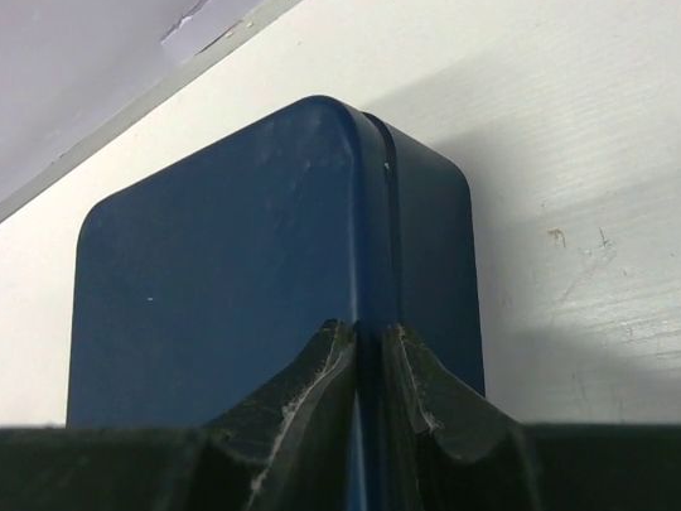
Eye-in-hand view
Operator: between the surface at [48, 417] and the surface at [98, 278] which is further from camera
Tell me briefly.
Robot: The surface at [48, 417], I'd say.
Operator: How much distance separates the camera from the surface at [351, 19]? I need it in inches. Tell me briefly.
Robot: I'd estimate 11 inches.
Operator: I want to know how far the surface at [469, 415] is from the camera. I need it in inches. Tell me briefly.
Robot: 3 inches, roughly.
Operator: How far away does the surface at [576, 404] sit from the point where this was shot? I need it in inches. Tell me briefly.
Robot: 7 inches.
Operator: Depth difference? the surface at [396, 9] vs. the surface at [333, 133]. I need it in inches. Tell me briefly.
Robot: The surface at [396, 9] is 4 inches farther back.
Operator: Measure the straight-line distance from the surface at [98, 278] to the surface at [576, 404]. I need it in inches. Tell me briefly.
Robot: 8 inches or so.
